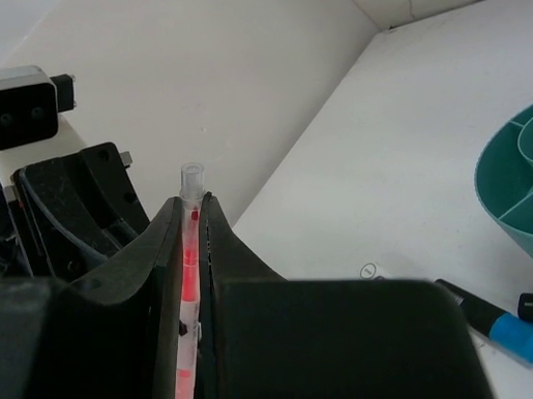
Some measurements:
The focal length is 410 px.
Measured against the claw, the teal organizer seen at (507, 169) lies right.
